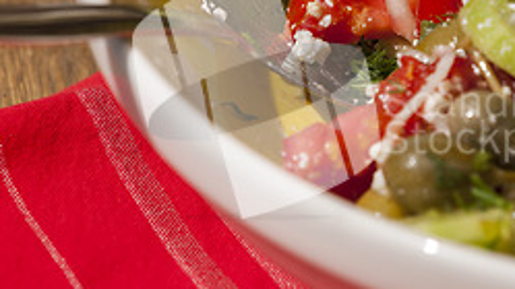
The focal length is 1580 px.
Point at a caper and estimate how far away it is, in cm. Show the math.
Position in the image: (427, 172)
Endpoints: (387, 182), (472, 159)
Size in pixels = √((472 − 387)² + (182 − 159)²) = 88 px
True size ≈ 1.7 cm
Depth = focal length × true size ÷ size in pixels = 1580 × 1.7 ÷ 88 = 30.5 cm
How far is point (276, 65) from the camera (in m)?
0.377
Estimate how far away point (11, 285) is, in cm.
35.5
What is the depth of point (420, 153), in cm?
31.4
